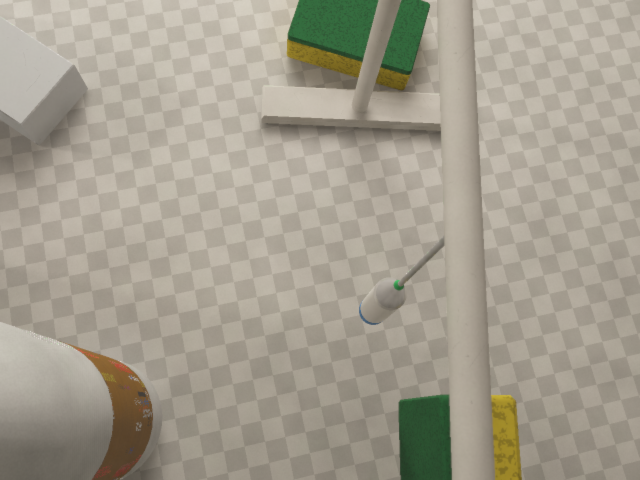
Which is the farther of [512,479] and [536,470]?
[536,470]

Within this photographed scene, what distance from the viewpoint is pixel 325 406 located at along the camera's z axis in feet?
1.620

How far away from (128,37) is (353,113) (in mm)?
201

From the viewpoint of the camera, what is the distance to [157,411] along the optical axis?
46.6 cm

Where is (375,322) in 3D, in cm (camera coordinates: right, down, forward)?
(3.5, 5.3, 42.1)

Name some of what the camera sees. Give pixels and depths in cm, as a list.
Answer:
- marker (382, 301): 36.7 cm

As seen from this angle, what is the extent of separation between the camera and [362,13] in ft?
1.775

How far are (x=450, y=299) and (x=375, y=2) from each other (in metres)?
0.390

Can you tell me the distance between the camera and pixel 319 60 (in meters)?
0.552

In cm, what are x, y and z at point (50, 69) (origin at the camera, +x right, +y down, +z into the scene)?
(-20.4, -12.9, 50.2)

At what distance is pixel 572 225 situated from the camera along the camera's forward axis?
544mm

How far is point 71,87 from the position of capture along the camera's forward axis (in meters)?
0.520

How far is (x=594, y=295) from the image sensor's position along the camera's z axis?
1.739 feet

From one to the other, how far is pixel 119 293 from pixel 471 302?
0.353 metres

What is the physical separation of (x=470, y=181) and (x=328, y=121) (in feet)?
1.074

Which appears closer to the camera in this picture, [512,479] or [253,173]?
[512,479]

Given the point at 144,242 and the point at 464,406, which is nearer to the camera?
the point at 464,406

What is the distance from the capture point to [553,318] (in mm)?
523
